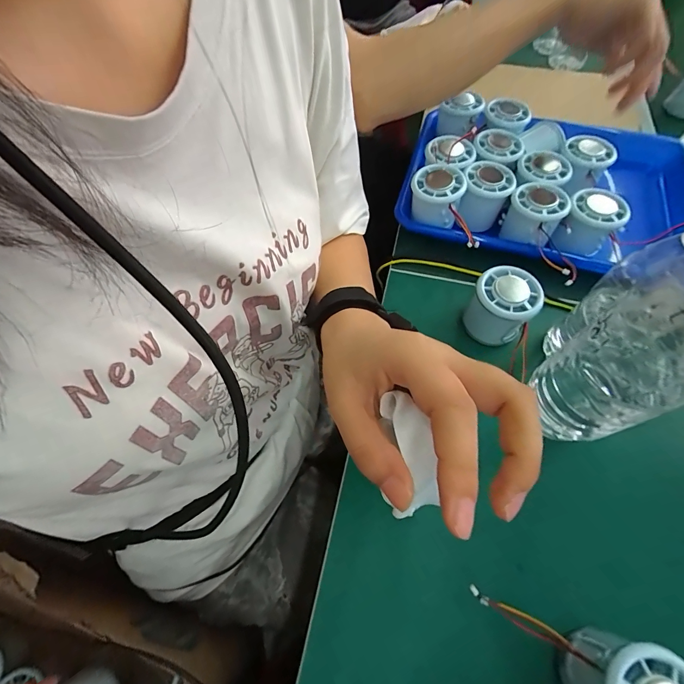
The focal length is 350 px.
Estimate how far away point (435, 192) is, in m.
0.373
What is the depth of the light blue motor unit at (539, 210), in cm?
38.6
